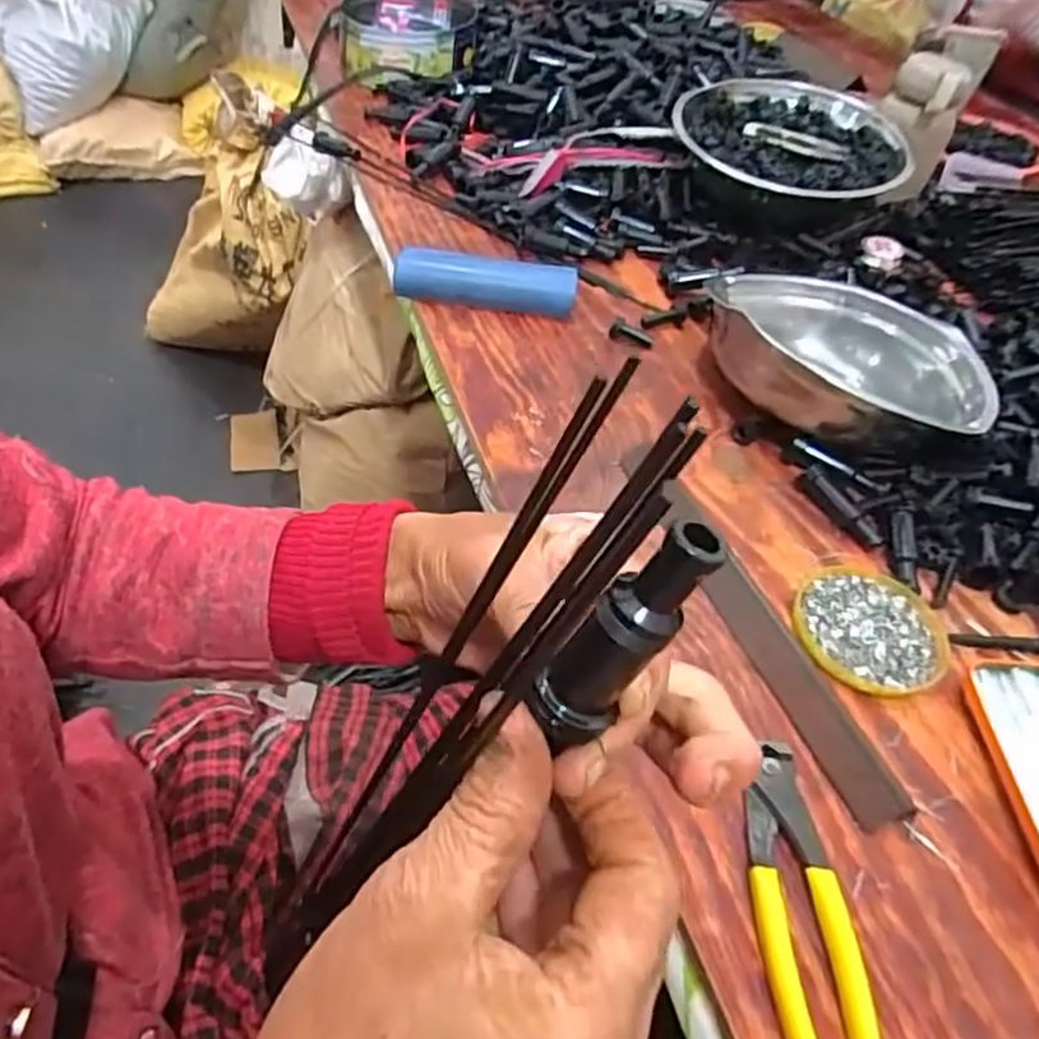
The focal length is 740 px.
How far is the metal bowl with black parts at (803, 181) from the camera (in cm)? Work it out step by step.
Opposite edges: (676, 139), (909, 148)
True size ≈ 23.9 cm
Size in pixels = √((909 − 676)² + (148 − 139)²) = 233 px
Depth = focal length × true size / size in pixels = 740 × 23.9 / 233 = 75.9 cm
